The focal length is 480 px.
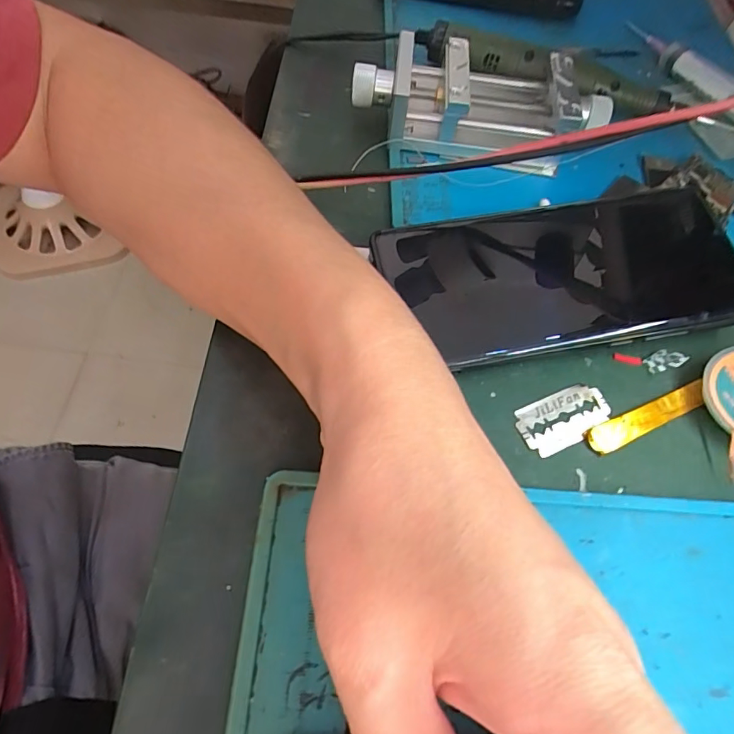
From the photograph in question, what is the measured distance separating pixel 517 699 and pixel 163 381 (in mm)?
1073

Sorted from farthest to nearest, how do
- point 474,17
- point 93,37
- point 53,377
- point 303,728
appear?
point 53,377 > point 474,17 > point 93,37 > point 303,728

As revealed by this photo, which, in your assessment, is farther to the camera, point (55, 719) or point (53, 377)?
point (53, 377)

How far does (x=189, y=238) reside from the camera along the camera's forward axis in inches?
7.04

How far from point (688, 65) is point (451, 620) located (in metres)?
0.369

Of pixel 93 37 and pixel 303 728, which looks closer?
pixel 303 728

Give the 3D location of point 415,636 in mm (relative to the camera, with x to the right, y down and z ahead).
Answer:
(10, 55, 98)

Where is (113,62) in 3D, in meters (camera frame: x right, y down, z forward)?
(-0.108, -0.130, 0.207)

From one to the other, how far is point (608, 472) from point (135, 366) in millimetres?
1047

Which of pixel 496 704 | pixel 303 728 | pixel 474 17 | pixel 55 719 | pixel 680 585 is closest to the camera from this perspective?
pixel 496 704

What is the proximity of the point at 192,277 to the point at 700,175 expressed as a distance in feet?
0.894

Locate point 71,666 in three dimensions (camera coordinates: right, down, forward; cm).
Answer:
(-19.7, 20.0, 32.2)

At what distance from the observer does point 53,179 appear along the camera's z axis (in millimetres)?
232

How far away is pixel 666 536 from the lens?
182 millimetres

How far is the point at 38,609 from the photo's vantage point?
315 mm

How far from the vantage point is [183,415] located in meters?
1.031

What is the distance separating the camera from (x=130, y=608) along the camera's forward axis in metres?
0.353

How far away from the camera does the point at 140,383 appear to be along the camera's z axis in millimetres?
1040

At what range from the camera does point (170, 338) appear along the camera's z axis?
1067 millimetres

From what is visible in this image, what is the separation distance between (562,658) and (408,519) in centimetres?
3.8

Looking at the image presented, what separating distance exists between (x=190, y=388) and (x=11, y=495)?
2.400 ft

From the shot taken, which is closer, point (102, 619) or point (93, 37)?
point (93, 37)

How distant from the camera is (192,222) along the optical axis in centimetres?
17.4
